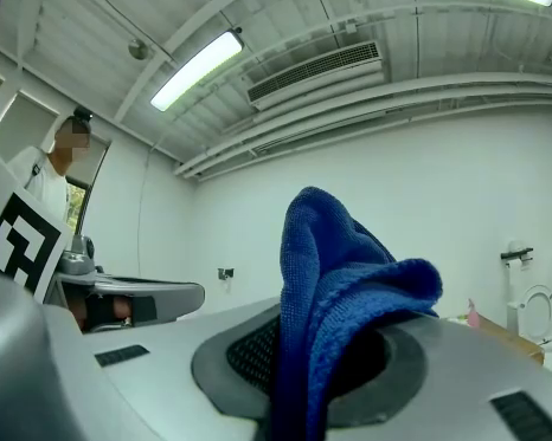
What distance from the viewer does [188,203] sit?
3.299 metres

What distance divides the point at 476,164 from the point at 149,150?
437.0 centimetres

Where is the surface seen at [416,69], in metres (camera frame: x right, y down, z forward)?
(1.430, -1.639, 1.139)

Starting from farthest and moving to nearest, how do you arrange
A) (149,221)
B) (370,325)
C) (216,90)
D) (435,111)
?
(149,221)
(216,90)
(435,111)
(370,325)

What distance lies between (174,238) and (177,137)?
165.2 centimetres

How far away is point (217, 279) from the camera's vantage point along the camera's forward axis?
2.494m

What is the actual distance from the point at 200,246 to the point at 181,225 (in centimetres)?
60.1

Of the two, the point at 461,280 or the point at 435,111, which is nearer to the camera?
the point at 461,280

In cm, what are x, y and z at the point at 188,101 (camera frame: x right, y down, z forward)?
(-119.4, -150.3, 199.3)

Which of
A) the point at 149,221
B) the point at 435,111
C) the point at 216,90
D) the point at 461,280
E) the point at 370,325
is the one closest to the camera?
the point at 370,325

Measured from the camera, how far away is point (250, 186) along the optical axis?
2568 millimetres

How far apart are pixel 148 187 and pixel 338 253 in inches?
133.13

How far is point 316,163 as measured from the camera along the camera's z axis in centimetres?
202.8

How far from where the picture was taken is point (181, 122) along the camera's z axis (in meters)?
2.352

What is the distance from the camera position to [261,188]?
243.5cm

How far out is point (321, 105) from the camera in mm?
1515

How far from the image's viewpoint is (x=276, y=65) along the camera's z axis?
147.6 centimetres

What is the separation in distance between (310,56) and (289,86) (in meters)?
0.401

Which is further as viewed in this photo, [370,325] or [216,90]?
[216,90]

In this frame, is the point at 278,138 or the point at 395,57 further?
the point at 278,138

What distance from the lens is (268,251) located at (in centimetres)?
210.0

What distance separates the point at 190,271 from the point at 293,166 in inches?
93.55

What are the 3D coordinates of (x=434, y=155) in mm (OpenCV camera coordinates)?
(1538, -636, 1258)
